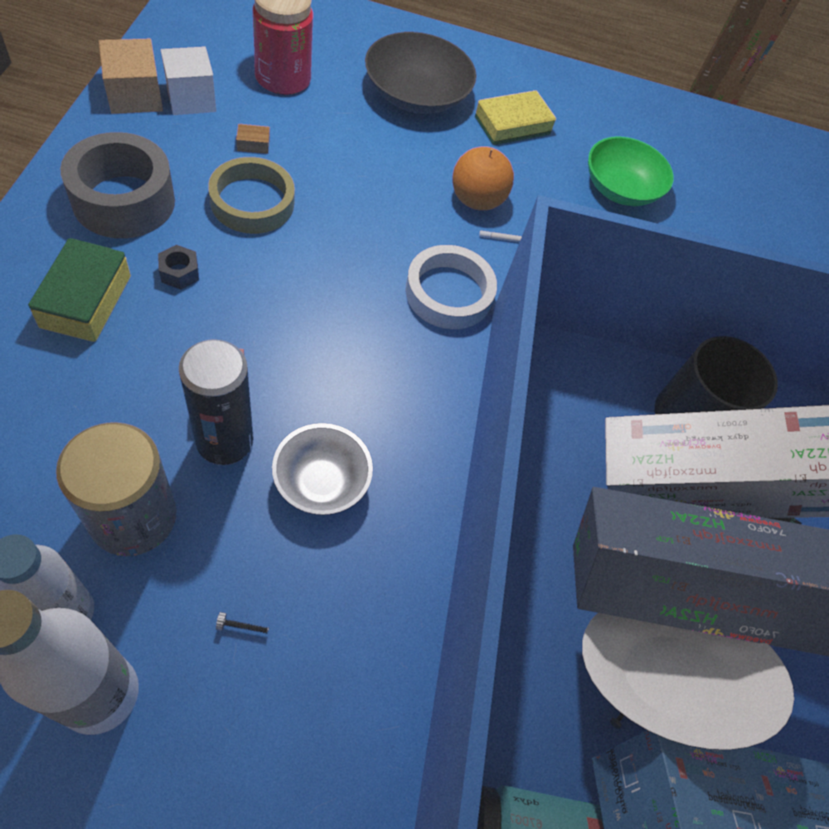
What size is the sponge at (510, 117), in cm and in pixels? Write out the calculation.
True size: about 9.5 cm
Endpoints: (479, 124), (550, 110)
Apparent size = sqrt((550 - 479)^2 + (124 - 110)^2) = 72 px
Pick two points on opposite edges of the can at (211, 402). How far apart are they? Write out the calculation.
True size: about 5.1 cm
Endpoints: (186, 406), (250, 398)
Apparent size = sqrt((250 - 186)^2 + (406 - 398)^2) = 64 px
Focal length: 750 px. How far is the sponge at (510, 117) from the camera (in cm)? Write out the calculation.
Depth = focal length * true size / apparent size = 750 * 9.5 / 72 = 99.0 cm
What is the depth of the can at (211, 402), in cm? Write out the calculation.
Depth = focal length * true size / apparent size = 750 * 5.1 / 64 = 59.8 cm
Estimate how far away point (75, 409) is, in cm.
69.9
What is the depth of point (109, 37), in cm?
214.3
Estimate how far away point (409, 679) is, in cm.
62.4
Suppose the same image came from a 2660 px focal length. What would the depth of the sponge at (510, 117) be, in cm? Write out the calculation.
Depth = focal length * true size / apparent size = 2660 * 9.5 / 72 = 351.0 cm
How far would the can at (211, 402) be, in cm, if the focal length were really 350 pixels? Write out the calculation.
Depth = focal length * true size / apparent size = 350 * 5.1 / 64 = 27.9 cm
